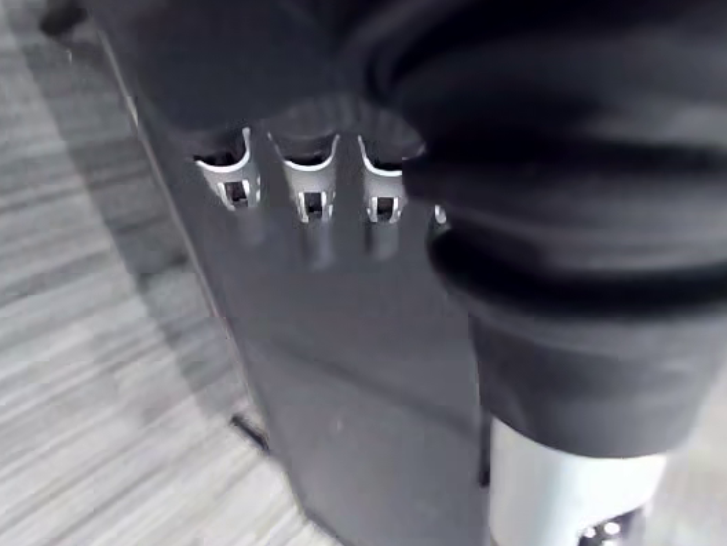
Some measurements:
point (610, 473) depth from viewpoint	6.8 centimeters
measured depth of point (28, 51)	52.1 centimeters
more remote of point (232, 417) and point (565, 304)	Point (232, 417)
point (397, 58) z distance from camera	5.4 centimeters
